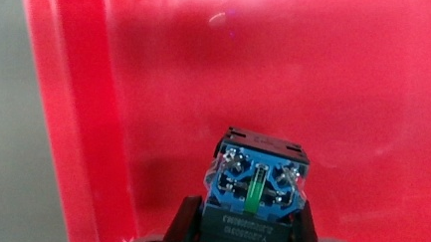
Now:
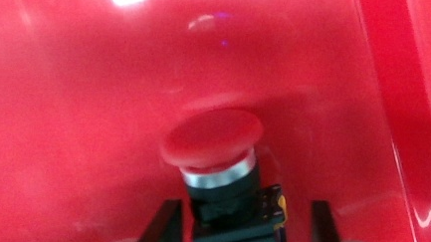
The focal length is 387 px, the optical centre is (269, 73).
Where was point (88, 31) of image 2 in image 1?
out of view
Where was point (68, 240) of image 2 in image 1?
[364, 159]
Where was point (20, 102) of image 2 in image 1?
[375, 46]
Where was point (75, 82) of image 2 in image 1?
[417, 41]
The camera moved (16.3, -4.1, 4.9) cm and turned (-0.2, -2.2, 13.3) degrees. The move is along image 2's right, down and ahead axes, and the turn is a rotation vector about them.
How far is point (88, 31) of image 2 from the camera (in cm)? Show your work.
Same point in image 1: out of view, so can't triangulate
Depth by eye ≈ 15.5 cm
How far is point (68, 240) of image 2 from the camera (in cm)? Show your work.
Same point in image 1: (364, 159)
Lens distortion: small
Corrected for the turn = (364, 159) rotated by (0.2, 2.2, -13.3) degrees = (397, 132)
Parallax in x = 397 − 68 = 329 px
Pixels from centre = 397 − 269 = 128 px
Depth = (focal length × move right − pixels from centre × move ahead) ÷ parallax = (387 × 16.3 − 128 × 4.9) ÷ 329 = (6308.1 − 627.2) ÷ 329 = 5680.9 ÷ 329 = 17.3 cm
